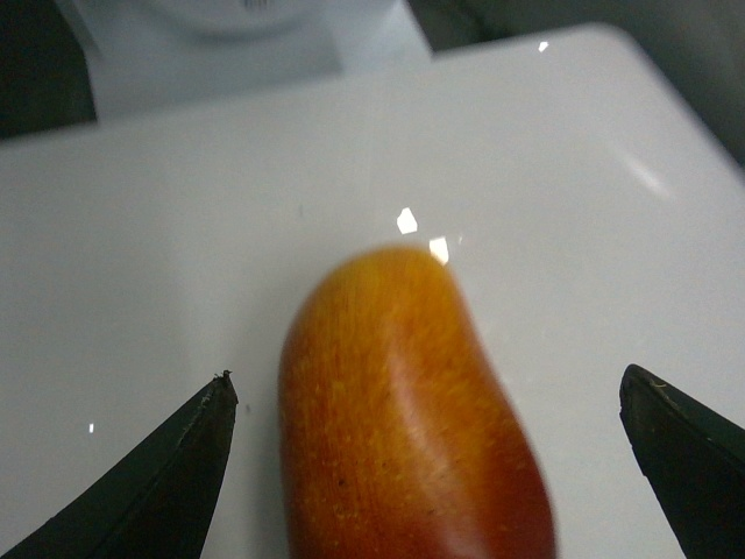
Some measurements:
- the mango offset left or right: 0.3 centimeters left.
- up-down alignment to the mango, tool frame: 0.5 centimeters down.
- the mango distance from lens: 10.1 centimeters.
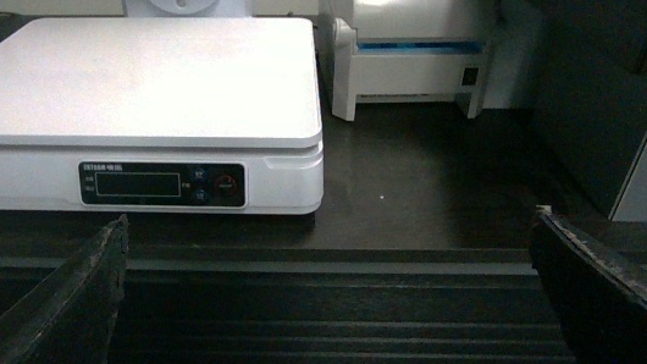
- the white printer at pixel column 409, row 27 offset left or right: 12.2 centimeters right.
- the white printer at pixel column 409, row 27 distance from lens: 51.0 centimeters.
